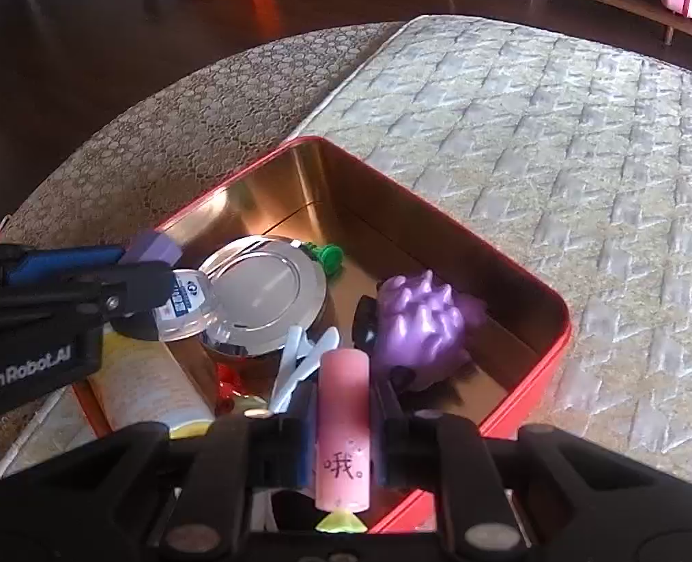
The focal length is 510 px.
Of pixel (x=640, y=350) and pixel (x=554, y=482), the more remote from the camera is pixel (x=640, y=350).
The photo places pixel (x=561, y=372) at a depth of nine inches.
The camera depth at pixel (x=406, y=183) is thirteen inches.
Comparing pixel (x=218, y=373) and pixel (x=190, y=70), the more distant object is pixel (x=190, y=70).
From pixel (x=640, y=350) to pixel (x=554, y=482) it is eight inches.
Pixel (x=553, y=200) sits twelve inches from the camera.
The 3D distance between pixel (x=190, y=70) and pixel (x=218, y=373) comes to sixty-one inches.
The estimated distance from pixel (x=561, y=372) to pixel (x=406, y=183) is six inches.
